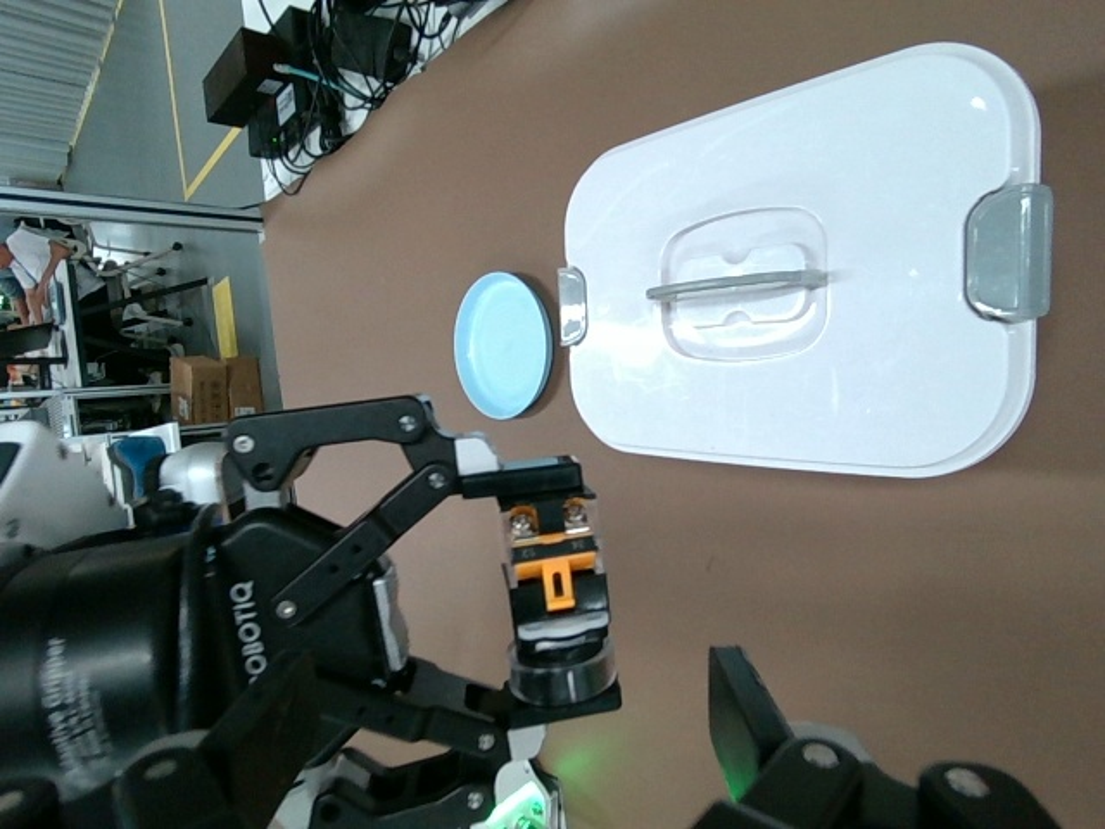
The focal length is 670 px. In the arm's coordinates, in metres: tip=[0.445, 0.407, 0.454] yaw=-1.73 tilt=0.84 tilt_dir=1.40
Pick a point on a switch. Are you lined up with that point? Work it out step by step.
Switch: at (553, 596)
Going straight down, the gripper lands at: (1011, 449)
Offset right in the picture ≈ -0.020 m
Offset up in the picture ≈ 0.002 m
Picture right, in the arm's axes = (cos(yaw), sin(yaw)) = (cos(-1.73), sin(-1.73)) = (-0.159, -0.987)
Picture up, in the arm's axes = (-sin(yaw), cos(yaw)) = (0.987, -0.159)
Move = offset right * picture right + offset up * picture up = -0.020 * (-0.159, -0.987) + 0.002 * (0.987, -0.159) = (0.005, 0.019) m
Target = tip + move = (0.445, 0.407) + (0.005, 0.019) = (0.450, 0.426) m
Length of the move = sqrt(0.005^2 + 0.019^2) = 0.01965 m
Lined up (within 0.02 m)? 0.01965 < 0.02, so yes
